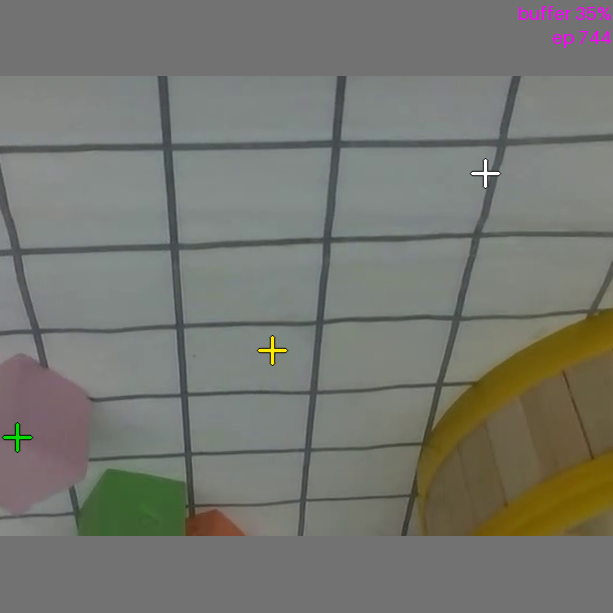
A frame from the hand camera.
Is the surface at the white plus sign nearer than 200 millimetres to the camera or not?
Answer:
no
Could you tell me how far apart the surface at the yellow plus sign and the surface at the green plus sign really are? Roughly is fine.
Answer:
92 millimetres
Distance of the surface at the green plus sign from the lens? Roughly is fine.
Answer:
330 millimetres
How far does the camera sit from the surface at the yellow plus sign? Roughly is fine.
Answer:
358 millimetres
